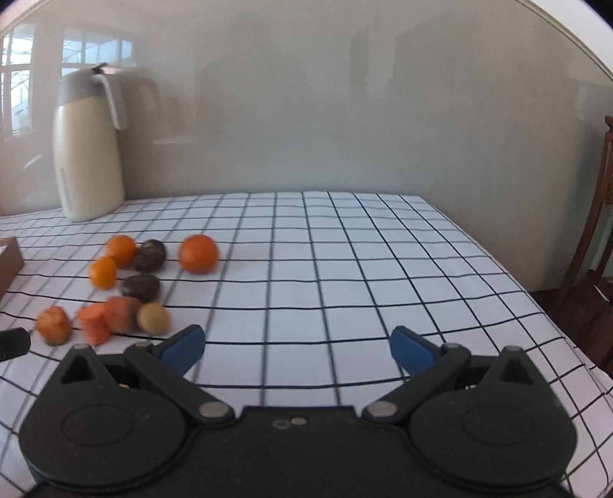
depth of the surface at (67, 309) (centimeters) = 22
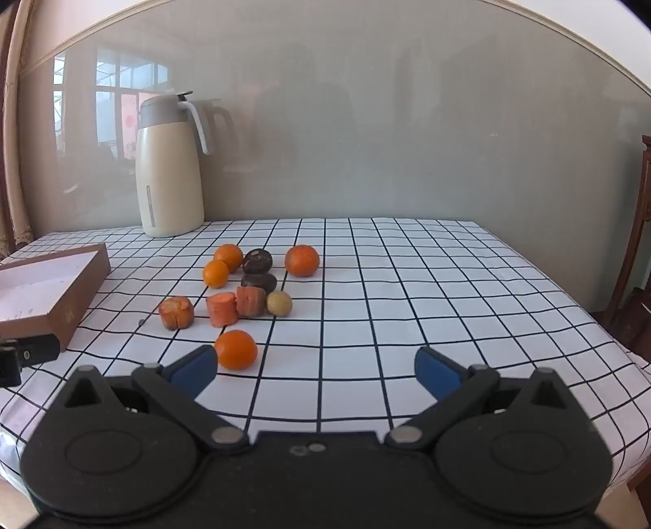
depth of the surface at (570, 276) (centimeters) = 65
